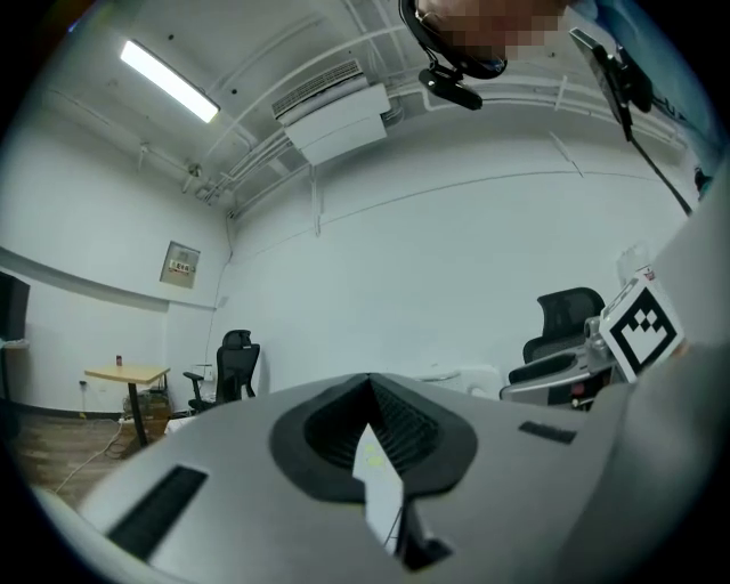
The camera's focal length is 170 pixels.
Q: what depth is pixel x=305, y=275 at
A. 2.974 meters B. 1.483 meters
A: B.
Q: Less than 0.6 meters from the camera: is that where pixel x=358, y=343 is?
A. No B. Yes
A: A.
